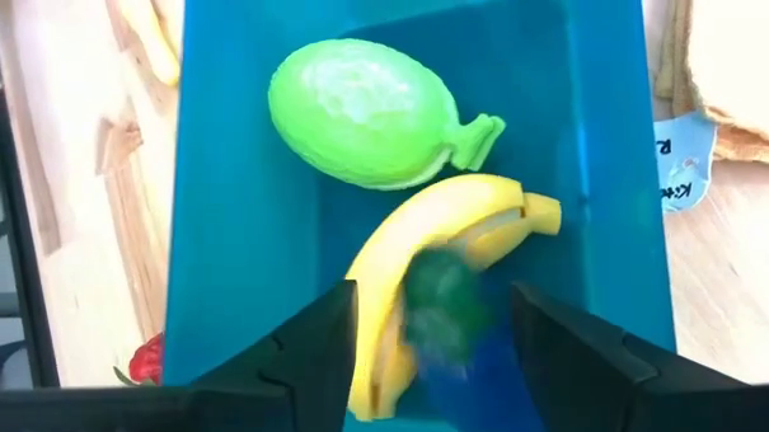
Query: If y coordinates were measured upward from the bottom edge of the photo, which of the banana at (379, 270) or the pale green fruit at (362, 116) would have the larger y?
Result: the pale green fruit
Query: A scanner reads this picture one horizontal line at a time, beginning with the bottom line. Which of the pale green fruit at (362, 116) or the banana at (379, 270) does it reach first?
Result: the banana
